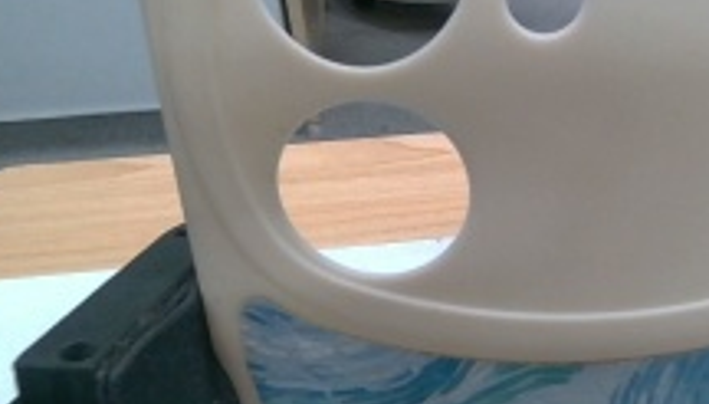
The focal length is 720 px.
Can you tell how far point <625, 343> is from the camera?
Close to 6.7cm.
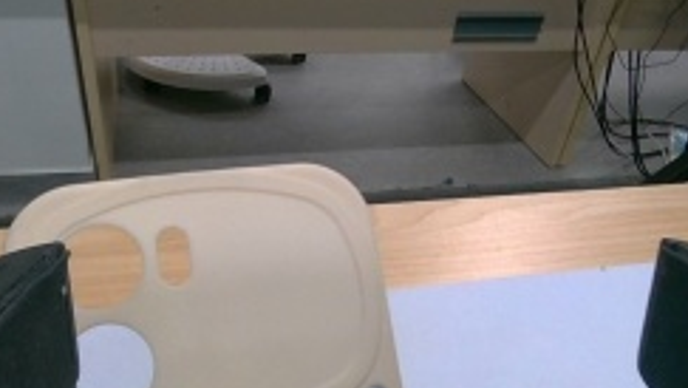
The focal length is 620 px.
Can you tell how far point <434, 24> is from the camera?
Close to 140.3cm.
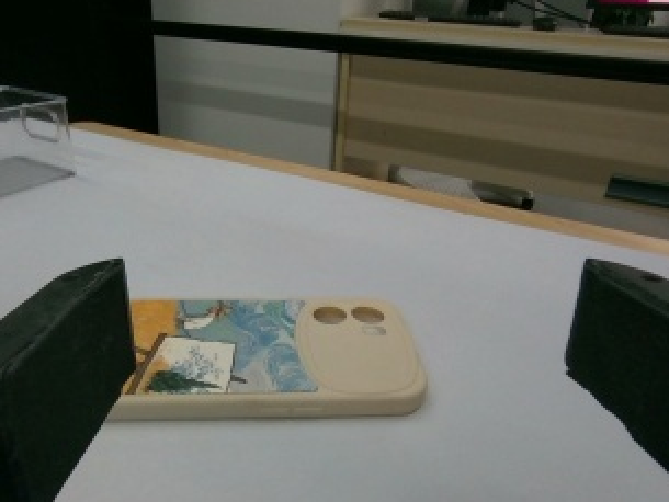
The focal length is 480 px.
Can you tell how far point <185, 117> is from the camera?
Close to 176.4cm.
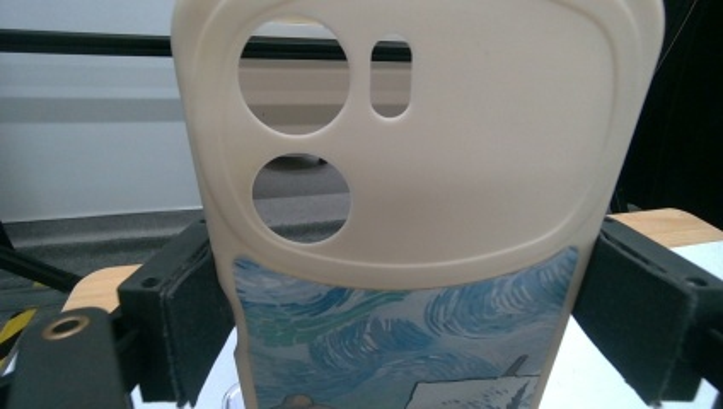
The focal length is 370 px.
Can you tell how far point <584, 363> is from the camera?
Close to 29.5cm.
